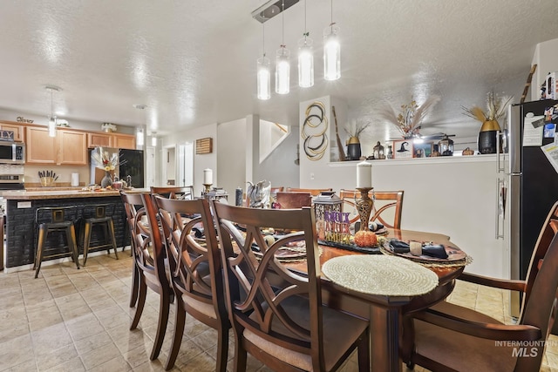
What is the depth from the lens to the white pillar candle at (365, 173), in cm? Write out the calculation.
Edge pixels: (363, 160), (364, 188)
True span across the view ≈ 15.5 cm
Apparent span = √((364 - 363)² + (188 - 160)²) = 28 px
Focal length ≈ 260 px
Distance from the camera = focal length · true span / apparent span = 260 · 15.5 / 28 = 143.9 cm
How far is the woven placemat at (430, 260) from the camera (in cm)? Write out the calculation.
Edge pixels: (382, 253), (466, 253)
True span across the view ≈ 32.9 cm
Apparent span = 466 - 382 = 84 px
Distance from the camera = focal length · true span / apparent span = 260 · 32.9 / 84 = 101.8 cm
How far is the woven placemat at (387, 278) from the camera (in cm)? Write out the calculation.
Edge pixels: (321, 268), (438, 281)
True span across the view ≈ 40.4 cm
Apparent span = √((438 - 321)² + (281 - 268)²) = 118 px
Distance from the camera = focal length · true span / apparent span = 260 · 40.4 / 118 = 89.0 cm
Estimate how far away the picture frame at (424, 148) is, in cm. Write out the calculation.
Edge pixels: (413, 148), (434, 148)
True span across the view ≈ 27.7 cm
Apparent span = 434 - 413 = 21 px
Distance from the camera = focal length · true span / apparent span = 260 · 27.7 / 21 = 343.0 cm
